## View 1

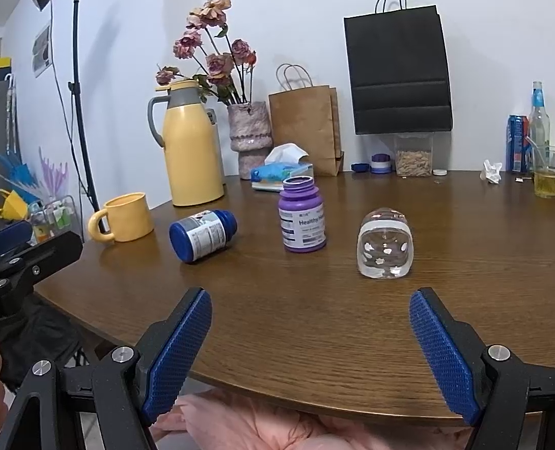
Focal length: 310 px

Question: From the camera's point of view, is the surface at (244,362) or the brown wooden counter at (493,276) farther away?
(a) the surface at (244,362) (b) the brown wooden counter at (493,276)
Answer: (b)

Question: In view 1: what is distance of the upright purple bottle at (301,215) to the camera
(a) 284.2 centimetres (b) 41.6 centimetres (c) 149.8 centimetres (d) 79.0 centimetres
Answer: (b)

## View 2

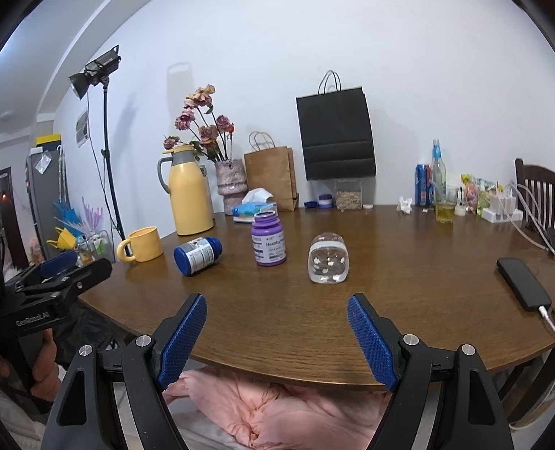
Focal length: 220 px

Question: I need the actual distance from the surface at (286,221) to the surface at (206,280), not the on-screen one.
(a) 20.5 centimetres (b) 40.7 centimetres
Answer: (b)

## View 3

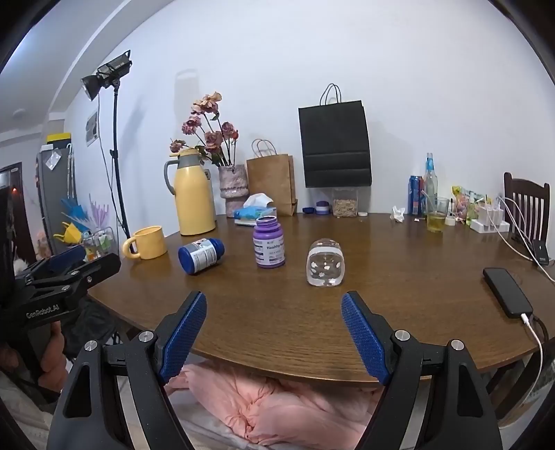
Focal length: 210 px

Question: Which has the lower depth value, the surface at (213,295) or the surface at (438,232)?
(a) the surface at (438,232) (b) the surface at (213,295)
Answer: (b)

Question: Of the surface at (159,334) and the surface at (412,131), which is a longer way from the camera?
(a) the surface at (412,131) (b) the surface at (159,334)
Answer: (a)

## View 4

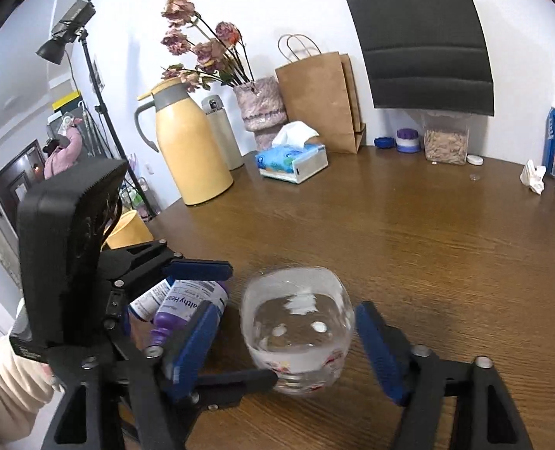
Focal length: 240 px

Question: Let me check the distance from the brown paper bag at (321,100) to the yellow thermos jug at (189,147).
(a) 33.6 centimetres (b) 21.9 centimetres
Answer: (a)

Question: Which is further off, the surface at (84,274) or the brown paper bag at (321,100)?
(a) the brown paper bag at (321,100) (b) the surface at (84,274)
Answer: (a)

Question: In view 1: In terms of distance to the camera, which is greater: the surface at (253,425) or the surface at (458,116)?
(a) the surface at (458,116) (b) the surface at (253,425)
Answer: (a)

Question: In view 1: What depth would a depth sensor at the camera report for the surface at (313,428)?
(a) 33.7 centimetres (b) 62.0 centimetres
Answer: (a)

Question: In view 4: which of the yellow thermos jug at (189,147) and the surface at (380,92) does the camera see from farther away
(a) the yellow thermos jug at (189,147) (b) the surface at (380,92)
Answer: (a)

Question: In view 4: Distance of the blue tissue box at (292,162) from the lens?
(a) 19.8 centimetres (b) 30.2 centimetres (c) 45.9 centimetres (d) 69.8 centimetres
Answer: (c)

